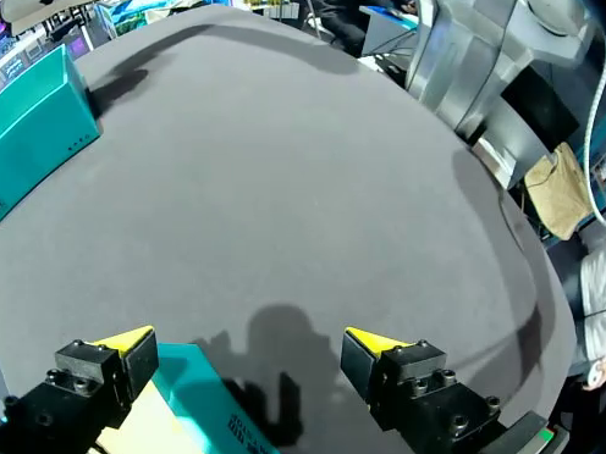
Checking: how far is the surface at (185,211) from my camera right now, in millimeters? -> 307 millimeters
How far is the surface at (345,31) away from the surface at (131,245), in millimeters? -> 1662 millimeters
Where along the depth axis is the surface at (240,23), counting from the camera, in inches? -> 23.8 inches
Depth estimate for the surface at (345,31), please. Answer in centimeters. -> 125.5 centimeters
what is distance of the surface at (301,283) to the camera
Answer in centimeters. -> 29.0 centimeters
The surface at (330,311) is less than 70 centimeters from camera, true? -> yes
